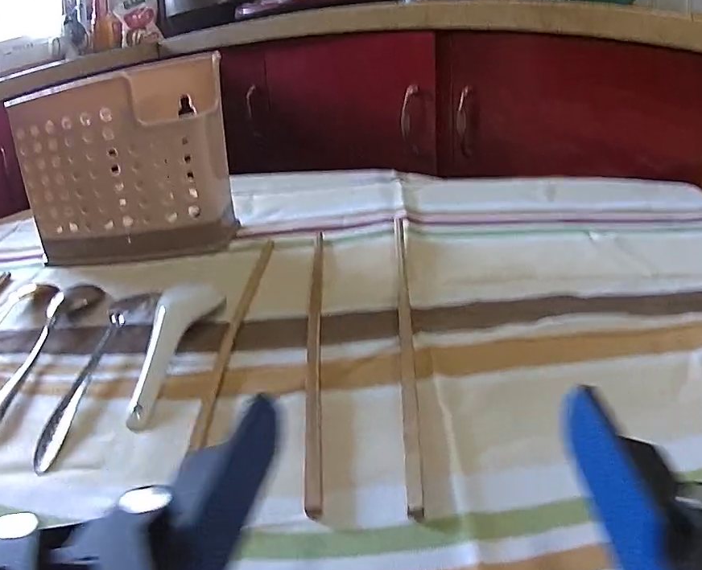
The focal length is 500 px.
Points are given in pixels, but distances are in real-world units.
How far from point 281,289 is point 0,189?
0.81m

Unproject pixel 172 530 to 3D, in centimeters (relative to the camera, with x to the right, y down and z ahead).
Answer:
(-3.0, 4.0, 7.0)

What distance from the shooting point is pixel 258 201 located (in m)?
0.46

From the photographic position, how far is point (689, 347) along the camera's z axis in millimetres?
215

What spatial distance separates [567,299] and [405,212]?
16.7 centimetres

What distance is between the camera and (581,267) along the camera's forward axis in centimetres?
30.0

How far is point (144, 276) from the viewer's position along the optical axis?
339 millimetres

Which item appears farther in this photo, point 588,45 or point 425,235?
point 588,45

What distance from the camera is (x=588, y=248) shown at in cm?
32.3

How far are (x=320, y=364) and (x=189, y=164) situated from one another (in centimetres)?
18.6

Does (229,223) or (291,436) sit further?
(229,223)

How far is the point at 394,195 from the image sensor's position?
1.412 feet

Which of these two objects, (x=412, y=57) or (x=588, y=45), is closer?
(x=588, y=45)

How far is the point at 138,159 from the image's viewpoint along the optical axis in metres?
0.33

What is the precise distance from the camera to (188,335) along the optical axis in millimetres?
270

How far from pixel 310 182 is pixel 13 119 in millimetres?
313

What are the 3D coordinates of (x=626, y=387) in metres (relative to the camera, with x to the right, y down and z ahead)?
(0.126, 0.049, 0.198)

